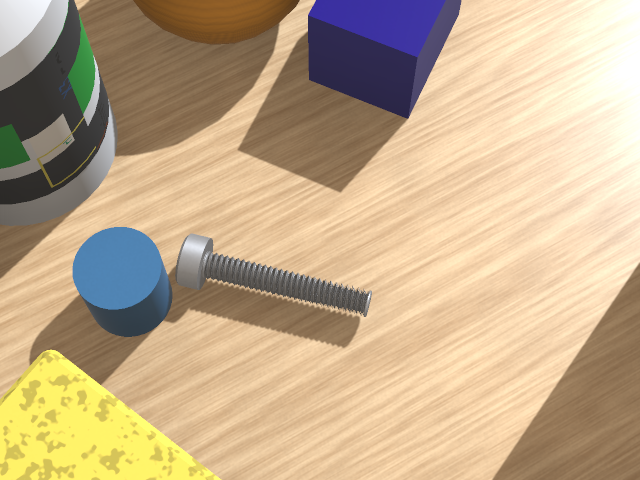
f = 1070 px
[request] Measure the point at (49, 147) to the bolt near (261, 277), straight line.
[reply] 6.7 centimetres
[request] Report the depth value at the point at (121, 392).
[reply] 29.8 centimetres
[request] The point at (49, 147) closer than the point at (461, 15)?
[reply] yes
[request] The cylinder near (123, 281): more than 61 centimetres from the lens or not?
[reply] no
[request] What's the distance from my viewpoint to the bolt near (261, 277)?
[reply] 30.0 centimetres
